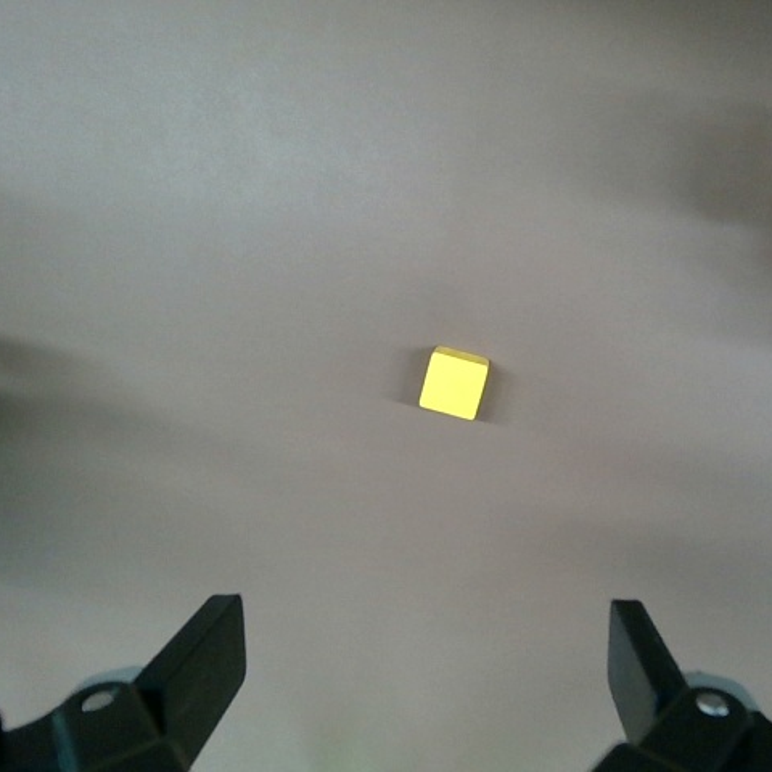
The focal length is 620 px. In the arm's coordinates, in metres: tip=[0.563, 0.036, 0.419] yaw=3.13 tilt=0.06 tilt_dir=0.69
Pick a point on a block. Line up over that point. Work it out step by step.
Block: pixel (455, 385)
Going straight down, the gripper lands at: (476, 390)
Offset right in the picture ≈ -0.018 m
Offset up in the picture ≈ 0.005 m
Picture right, in the arm's axes = (cos(yaw), sin(yaw)) = (cos(3.13), sin(3.13)) = (-1.000, 0.012)
Picture up, in the arm's axes = (-sin(yaw), cos(yaw)) = (-0.012, -1.000)
Move = offset right × picture right + offset up × picture up = -0.018 × (-1.000, 0.012) + 0.005 × (-0.012, -1.000) = (0.018, -0.005) m
Goal = tip + move = (0.563, 0.036) + (0.018, -0.005) = (0.581, 0.031) m
Length of the move = √(0.018² + (-0.005)²) = 0.019 m
Lined up to begin with (within 0.02 m)? 0.019 < 0.02, so yes
